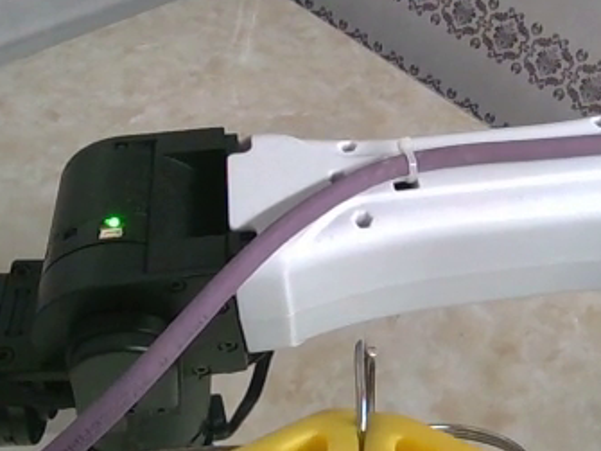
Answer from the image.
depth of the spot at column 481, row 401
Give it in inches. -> 21.8 inches.
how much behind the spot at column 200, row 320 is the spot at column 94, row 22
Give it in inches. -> 22.5 inches.
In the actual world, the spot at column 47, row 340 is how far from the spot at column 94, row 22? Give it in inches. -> 24.2 inches.
